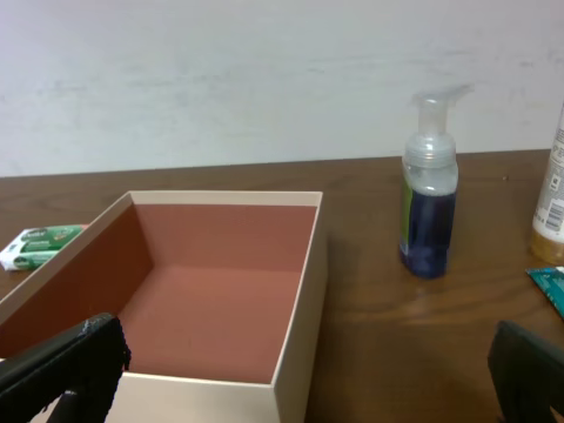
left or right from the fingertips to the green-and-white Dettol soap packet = Left.
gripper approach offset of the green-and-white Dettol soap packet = 28.3 centimeters.
